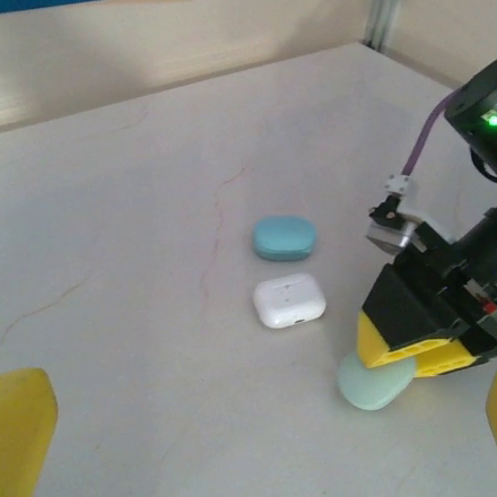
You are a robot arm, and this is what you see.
Before the grasp: does the blue case seen at 285,238 fit within a 100 mm grip aperture?
Yep
Now determine: the green case seen at 376,380 or the blue case seen at 285,238, which is farther from the camera?
The blue case
What's the range from the camera to the white case seen at 288,299 in millimeters?
366 mm
